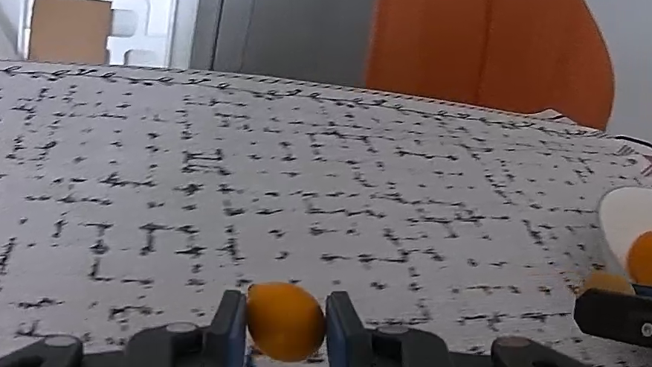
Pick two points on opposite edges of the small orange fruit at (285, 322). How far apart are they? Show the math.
Actual span ≈ 2.0 cm
Edges: (285, 282), (285, 361)
Apparent span = 361 - 282 = 79 px
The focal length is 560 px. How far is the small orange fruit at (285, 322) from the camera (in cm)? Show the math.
Depth = focal length × actual span / apparent span = 560 × 2.0 / 79 = 14.2 cm
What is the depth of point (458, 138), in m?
0.45
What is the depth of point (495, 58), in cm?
80.8
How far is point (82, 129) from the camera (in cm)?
34.4
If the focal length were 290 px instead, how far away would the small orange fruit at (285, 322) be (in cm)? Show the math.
Depth = focal length × actual span / apparent span = 290 × 2.0 / 79 = 7.3 cm
